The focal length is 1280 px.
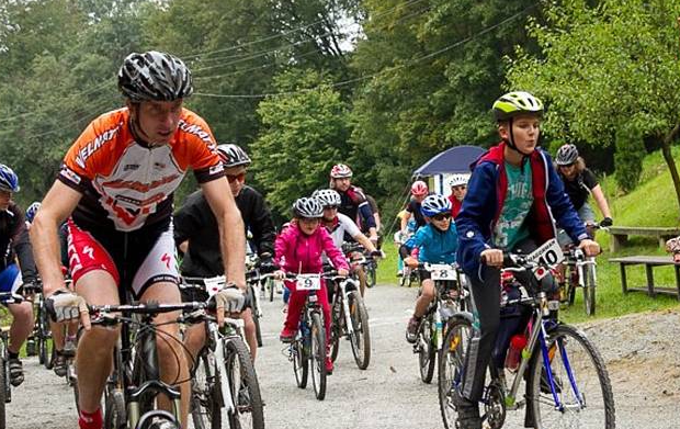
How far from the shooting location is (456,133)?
5237 cm

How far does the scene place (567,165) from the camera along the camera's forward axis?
15.4 meters

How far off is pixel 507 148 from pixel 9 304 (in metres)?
4.86

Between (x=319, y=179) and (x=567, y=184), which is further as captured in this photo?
(x=319, y=179)

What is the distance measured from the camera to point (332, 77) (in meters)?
70.8

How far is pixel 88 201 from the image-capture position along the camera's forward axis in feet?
19.9

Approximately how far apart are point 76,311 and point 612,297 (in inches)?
493

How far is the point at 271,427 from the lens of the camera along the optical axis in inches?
377

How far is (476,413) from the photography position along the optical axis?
7396 millimetres

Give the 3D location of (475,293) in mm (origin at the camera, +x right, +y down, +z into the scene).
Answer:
(767, 447, 7218)

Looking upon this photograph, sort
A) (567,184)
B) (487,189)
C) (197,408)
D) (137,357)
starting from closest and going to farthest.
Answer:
(137,357), (487,189), (197,408), (567,184)

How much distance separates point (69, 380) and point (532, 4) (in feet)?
128

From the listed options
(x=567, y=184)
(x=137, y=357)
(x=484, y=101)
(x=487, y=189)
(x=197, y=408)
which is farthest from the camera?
(x=484, y=101)

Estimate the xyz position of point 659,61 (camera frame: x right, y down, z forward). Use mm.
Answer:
(6243, -2979, 24858)

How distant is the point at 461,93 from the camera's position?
5401 centimetres

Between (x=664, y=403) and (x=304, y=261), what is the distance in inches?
166

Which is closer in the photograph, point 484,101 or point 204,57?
point 484,101

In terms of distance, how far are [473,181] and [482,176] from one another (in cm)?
8

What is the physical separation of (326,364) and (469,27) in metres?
43.4

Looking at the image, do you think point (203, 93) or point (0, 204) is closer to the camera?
point (0, 204)

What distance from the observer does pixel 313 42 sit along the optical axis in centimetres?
7333

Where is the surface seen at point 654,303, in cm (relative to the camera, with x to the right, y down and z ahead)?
(370, 104, 1494)

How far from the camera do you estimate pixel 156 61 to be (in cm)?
531
